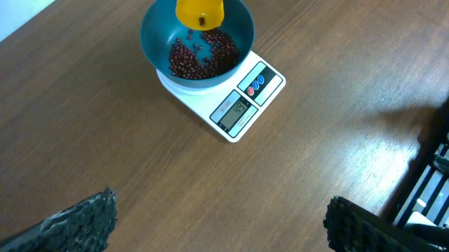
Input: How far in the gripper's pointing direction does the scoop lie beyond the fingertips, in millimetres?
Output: 272
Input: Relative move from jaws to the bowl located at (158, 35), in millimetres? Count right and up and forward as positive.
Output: [-109, +43, +329]
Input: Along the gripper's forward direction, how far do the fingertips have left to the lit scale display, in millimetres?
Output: 291
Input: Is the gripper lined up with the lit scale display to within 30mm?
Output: No.
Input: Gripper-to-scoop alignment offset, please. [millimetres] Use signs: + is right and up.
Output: [-33, +76]
